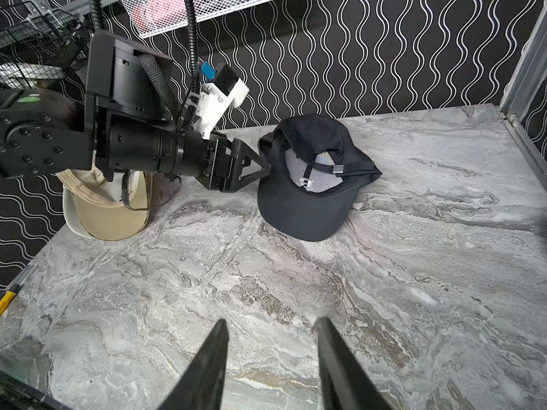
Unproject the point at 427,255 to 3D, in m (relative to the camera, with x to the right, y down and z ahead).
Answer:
(0.247, 0.075, 0.367)

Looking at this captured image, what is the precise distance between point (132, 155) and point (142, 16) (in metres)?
0.436

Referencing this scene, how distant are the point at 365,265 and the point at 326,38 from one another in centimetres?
51.0

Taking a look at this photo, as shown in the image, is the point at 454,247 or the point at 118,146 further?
the point at 454,247

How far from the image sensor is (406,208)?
43.2 cm

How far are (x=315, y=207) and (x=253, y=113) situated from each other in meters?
0.459

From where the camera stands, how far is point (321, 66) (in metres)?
0.605

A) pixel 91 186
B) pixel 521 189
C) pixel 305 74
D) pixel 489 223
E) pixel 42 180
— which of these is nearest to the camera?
pixel 489 223

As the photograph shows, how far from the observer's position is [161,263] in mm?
496

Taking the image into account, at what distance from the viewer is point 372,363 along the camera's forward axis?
0.300m

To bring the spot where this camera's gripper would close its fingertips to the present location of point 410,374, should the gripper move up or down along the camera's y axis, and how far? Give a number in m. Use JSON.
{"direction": "down", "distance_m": 0.145}

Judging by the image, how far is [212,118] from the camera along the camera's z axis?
1.041 feet

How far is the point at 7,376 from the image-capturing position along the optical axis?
422 mm

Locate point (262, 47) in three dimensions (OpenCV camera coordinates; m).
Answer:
(-0.030, -0.397, 0.613)

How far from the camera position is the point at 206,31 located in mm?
623

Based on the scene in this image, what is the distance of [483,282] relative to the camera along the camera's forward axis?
32.4 cm

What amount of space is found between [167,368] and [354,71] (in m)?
0.716

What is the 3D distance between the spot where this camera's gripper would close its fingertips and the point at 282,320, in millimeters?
292

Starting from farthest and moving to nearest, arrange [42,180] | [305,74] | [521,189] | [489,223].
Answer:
[42,180] > [305,74] > [521,189] > [489,223]

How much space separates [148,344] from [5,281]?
0.555 meters

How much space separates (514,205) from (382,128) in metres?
0.313

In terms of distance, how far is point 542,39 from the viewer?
17.28 inches

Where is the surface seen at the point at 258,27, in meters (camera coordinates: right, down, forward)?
(-0.039, -0.428, 0.584)

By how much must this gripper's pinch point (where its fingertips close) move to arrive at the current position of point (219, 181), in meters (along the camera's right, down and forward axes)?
(-0.084, -0.083, 0.258)

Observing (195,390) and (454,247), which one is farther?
(454,247)

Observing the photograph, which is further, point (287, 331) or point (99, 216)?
point (99, 216)

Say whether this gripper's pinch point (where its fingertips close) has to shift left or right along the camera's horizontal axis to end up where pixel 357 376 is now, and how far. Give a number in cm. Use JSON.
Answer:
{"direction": "right", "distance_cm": 2.3}
